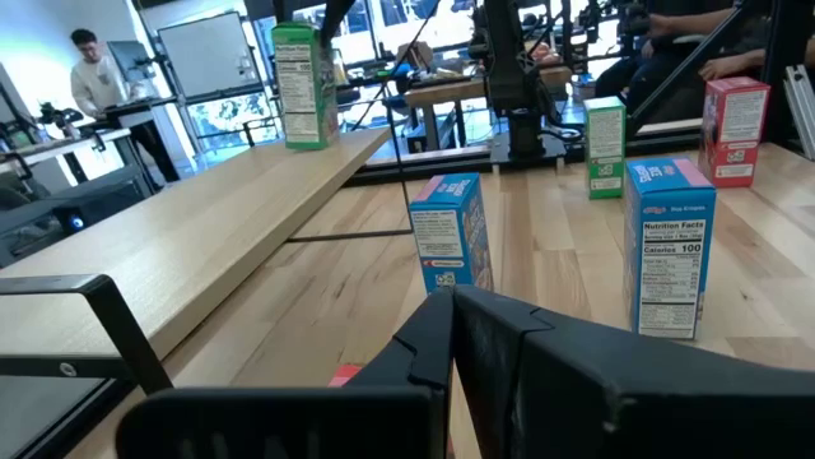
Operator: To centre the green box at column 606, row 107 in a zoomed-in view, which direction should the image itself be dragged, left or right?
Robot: Left
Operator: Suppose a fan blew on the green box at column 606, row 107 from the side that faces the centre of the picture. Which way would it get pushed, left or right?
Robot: Right
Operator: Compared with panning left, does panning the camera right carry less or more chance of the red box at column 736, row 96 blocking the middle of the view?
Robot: More
